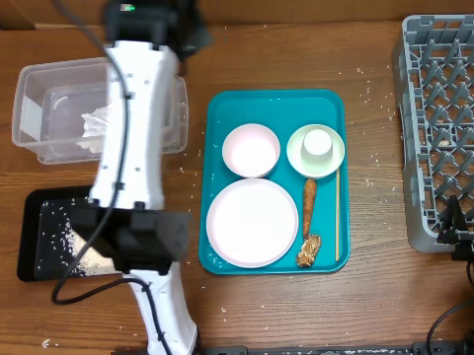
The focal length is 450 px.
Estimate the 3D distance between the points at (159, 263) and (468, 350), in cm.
48.4
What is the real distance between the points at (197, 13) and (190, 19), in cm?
13.7
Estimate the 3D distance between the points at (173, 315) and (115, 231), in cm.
15.6
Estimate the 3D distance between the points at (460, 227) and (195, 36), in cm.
49.1
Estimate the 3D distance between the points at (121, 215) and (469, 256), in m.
0.516
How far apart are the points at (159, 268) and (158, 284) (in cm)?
3.5
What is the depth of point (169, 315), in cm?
60.4
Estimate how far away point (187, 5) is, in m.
0.657
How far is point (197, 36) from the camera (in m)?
0.668
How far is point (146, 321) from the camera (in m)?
0.616
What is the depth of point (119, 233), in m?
0.521
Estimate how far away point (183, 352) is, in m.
0.652
